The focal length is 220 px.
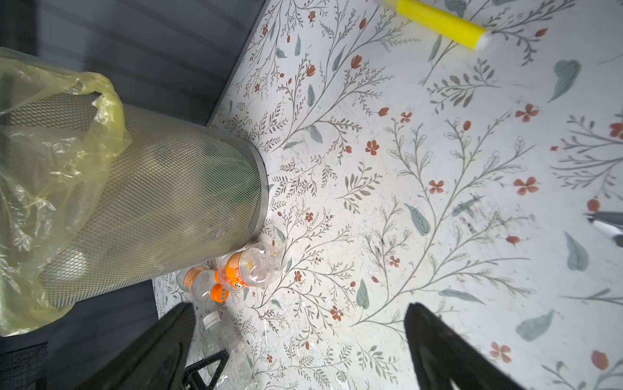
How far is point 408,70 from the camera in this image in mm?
235

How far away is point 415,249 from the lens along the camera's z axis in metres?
0.230

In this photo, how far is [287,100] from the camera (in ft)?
1.165

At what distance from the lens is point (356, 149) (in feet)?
0.903

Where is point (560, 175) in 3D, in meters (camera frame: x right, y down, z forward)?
(0.195, -0.011, 0.164)

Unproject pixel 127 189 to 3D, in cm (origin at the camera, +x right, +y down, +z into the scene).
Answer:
(-18.1, -0.1, 23.0)

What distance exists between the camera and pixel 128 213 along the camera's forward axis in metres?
0.233

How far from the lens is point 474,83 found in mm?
197

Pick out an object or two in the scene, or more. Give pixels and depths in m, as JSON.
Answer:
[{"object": "yellow marker", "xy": [438, 21], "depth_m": 0.206}]

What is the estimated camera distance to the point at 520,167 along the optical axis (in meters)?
0.178

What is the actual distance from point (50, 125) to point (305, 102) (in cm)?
27.0

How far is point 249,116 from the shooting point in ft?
1.388

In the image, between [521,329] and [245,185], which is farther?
[245,185]

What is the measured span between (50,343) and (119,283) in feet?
2.272

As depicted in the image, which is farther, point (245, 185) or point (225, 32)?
point (225, 32)

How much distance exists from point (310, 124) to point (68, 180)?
0.263 m

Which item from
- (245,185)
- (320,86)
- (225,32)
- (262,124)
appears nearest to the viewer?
(320,86)

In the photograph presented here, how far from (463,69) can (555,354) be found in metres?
0.228
